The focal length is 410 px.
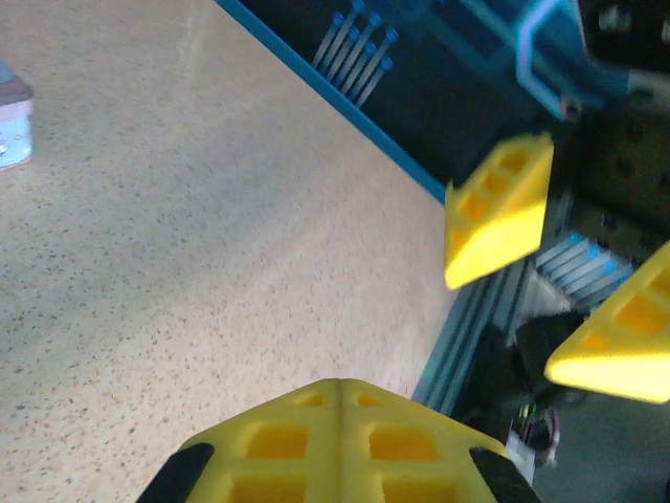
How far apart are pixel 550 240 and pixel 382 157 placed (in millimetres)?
508

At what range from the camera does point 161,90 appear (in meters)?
0.51

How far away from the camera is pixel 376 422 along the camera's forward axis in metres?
0.07

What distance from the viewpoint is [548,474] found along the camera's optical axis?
479 millimetres

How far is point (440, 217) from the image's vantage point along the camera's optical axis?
0.67 m

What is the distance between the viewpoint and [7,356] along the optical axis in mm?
292

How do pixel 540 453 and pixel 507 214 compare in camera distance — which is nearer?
pixel 507 214

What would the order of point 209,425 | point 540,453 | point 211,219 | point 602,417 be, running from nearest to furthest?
point 209,425, point 211,219, point 540,453, point 602,417

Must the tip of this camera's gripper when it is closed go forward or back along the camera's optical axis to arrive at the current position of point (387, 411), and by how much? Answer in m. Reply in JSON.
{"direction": "back", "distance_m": 0.019}

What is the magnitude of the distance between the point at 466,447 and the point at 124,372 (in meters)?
0.33

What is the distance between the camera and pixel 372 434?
0.07 metres

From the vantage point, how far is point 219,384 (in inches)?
13.95

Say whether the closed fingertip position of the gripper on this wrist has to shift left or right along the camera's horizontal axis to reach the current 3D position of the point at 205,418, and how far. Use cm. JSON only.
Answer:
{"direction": "left", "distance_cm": 10.8}

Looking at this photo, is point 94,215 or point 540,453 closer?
point 94,215

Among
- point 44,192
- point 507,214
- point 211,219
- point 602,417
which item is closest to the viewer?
point 507,214

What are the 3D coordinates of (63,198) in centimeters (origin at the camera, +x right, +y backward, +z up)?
(-25.2, -37.5, 4.9)

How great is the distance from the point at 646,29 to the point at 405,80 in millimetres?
605

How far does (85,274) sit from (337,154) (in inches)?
15.34

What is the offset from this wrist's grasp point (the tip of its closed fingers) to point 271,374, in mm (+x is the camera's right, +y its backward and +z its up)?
(-61, -289, -82)

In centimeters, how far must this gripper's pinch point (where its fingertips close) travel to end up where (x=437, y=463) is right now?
3.7

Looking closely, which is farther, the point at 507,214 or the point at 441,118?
the point at 441,118

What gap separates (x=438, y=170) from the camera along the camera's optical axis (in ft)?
2.40

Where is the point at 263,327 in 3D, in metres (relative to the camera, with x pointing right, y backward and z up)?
(-0.071, -0.404, -0.076)

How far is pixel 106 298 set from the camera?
34.7 centimetres

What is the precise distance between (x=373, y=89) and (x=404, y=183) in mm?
187

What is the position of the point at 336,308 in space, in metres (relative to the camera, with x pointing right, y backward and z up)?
(0.002, -0.462, -0.065)

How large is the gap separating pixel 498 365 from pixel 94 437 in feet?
1.32
